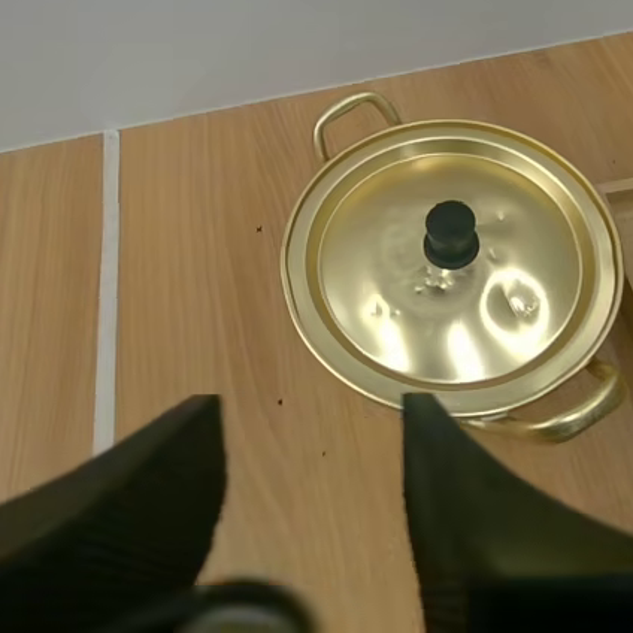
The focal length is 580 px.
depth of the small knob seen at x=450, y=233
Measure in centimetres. approximately 27 cm
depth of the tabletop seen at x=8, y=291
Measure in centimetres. approximately 39 cm
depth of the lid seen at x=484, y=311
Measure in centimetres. approximately 28 cm
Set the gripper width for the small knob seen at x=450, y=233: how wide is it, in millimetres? approximately 24 mm
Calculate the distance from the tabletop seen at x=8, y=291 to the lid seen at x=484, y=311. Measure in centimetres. approximately 32 cm
